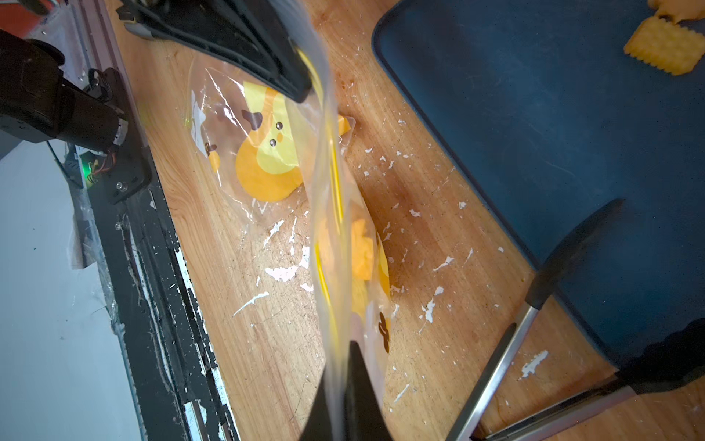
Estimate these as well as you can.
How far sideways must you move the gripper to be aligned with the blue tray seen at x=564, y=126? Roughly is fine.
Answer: right by 198 millimetres
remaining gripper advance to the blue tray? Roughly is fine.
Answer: approx. 173 millimetres
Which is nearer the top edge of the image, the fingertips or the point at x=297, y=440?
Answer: the fingertips
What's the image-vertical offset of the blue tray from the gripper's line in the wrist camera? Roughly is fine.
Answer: up by 55 millimetres
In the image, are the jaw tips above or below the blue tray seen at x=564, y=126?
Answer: below
